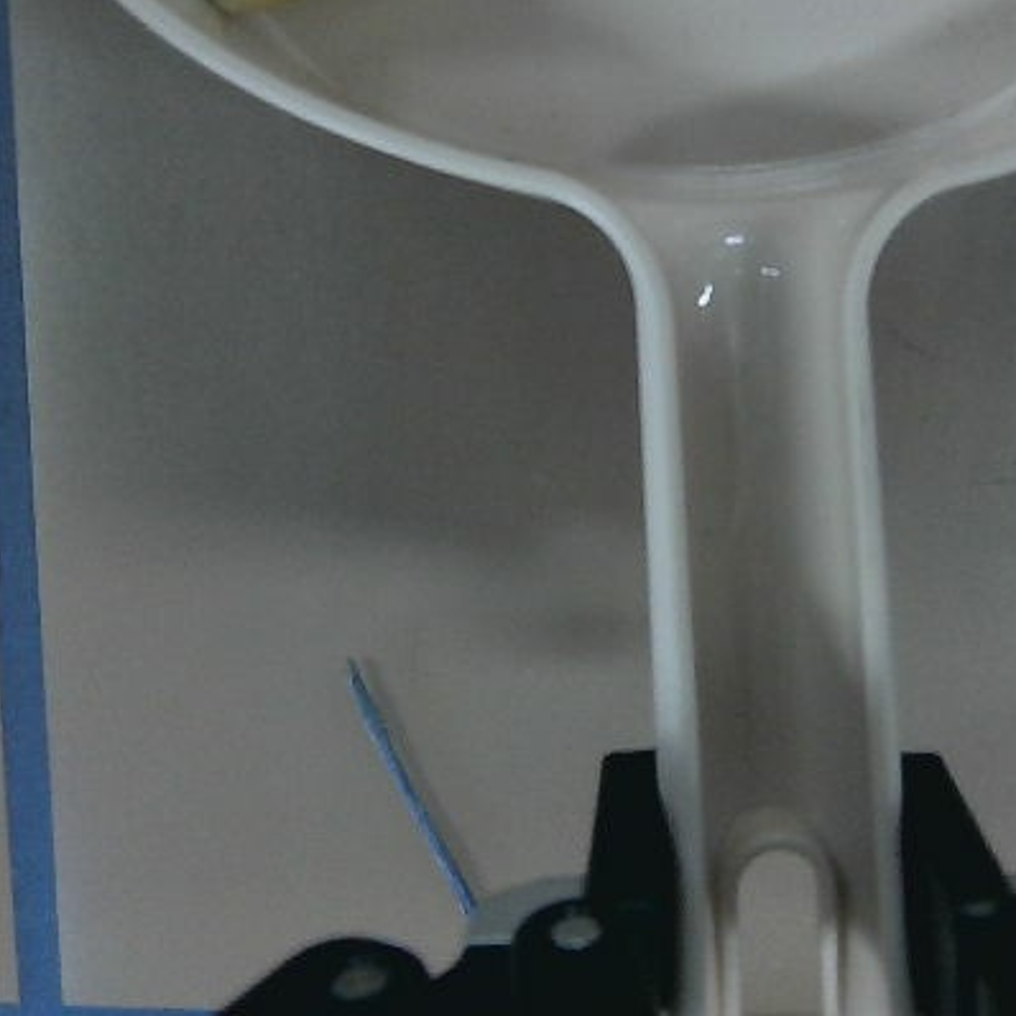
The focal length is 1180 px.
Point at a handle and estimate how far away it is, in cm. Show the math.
Location: (779, 749)
Opposite edges: (655, 612), (885, 604)
Apparent span = sqrt((885 - 655)^2 + (612 - 604)^2) = 230 px
True span: about 3.0 cm
Distance from the camera = focal length * true span / apparent span = 1180 * 3.0 / 230 = 15.4 cm
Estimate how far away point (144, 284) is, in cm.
24.4
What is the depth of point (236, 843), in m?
0.27
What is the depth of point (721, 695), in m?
0.15
